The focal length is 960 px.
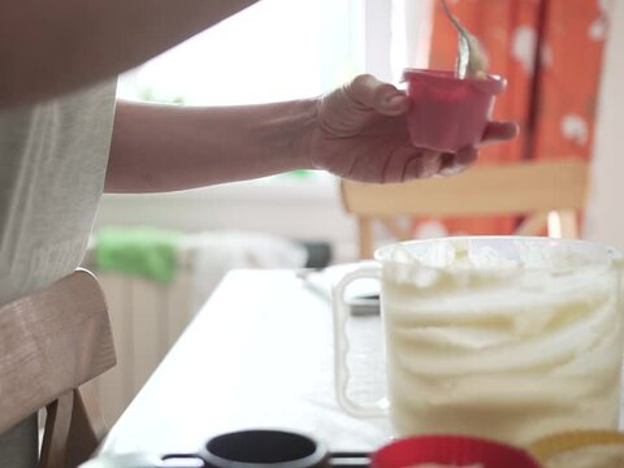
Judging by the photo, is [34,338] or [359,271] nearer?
[359,271]

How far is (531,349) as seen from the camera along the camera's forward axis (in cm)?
54

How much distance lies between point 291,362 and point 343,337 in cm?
25

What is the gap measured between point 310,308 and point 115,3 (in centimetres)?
70

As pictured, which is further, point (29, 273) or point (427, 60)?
point (427, 60)

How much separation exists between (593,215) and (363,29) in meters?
0.68

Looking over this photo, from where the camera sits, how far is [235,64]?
2396 mm

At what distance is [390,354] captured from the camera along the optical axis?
586 millimetres

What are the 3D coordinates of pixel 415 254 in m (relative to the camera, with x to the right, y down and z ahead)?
(0.07, 0.01, 0.64)

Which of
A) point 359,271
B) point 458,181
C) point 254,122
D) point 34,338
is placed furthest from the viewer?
point 458,181

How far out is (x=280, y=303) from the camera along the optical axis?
46.4 inches

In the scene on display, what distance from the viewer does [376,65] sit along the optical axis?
2221 mm

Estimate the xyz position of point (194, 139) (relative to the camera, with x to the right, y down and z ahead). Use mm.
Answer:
(-126, -101, 1026)

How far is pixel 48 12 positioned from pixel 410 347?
0.27m

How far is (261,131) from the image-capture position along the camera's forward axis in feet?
3.39

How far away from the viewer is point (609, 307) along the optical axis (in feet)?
1.82

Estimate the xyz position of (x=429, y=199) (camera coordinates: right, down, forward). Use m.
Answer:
(0.21, -0.06, 1.75)

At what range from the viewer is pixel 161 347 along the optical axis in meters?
2.26

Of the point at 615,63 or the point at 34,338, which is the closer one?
the point at 34,338

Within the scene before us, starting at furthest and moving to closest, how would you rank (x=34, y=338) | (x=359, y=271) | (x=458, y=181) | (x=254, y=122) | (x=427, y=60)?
(x=427, y=60), (x=458, y=181), (x=254, y=122), (x=34, y=338), (x=359, y=271)

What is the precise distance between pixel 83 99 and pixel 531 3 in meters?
1.55

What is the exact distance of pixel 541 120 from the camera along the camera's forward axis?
6.90 feet

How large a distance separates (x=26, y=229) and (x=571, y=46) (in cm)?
163
